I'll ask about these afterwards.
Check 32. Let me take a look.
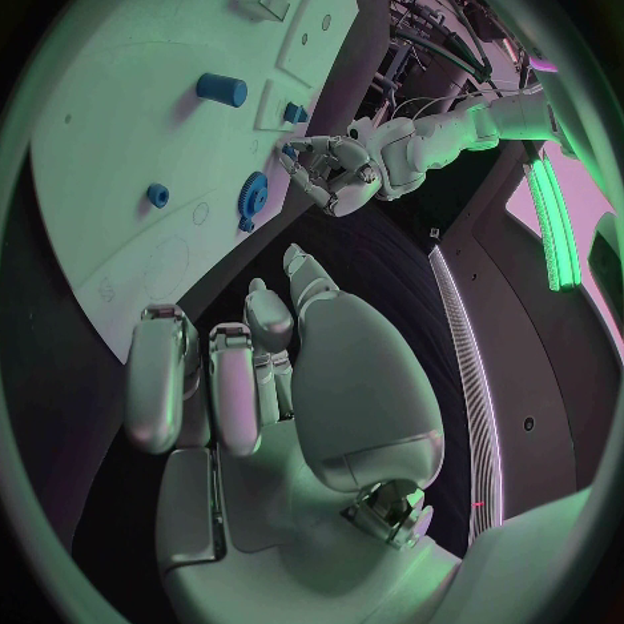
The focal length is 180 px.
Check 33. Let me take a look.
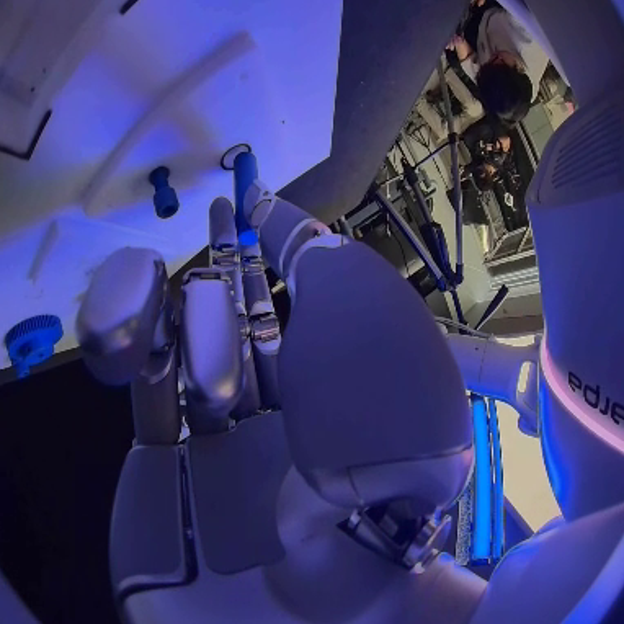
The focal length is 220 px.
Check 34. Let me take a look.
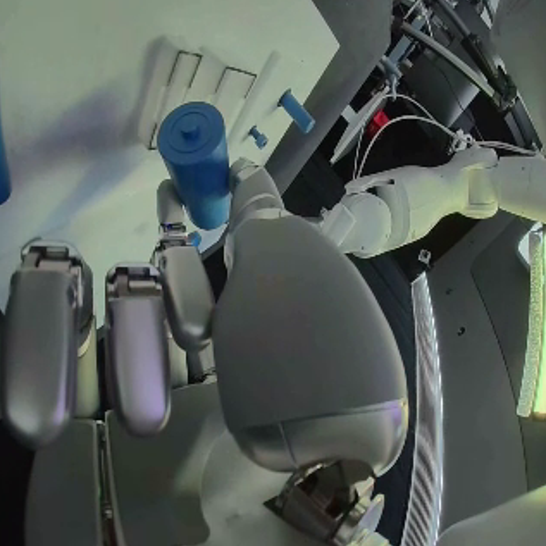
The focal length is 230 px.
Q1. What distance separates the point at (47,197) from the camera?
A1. 0.084 m

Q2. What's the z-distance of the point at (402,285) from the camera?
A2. 2.680 m

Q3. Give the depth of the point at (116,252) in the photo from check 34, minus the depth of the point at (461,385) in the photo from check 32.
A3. -1.065 m

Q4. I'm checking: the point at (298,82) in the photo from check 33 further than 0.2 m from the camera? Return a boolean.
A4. false

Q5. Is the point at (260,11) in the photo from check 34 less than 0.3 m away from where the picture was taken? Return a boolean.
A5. true

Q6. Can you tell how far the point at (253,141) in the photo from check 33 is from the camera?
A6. 0.123 m

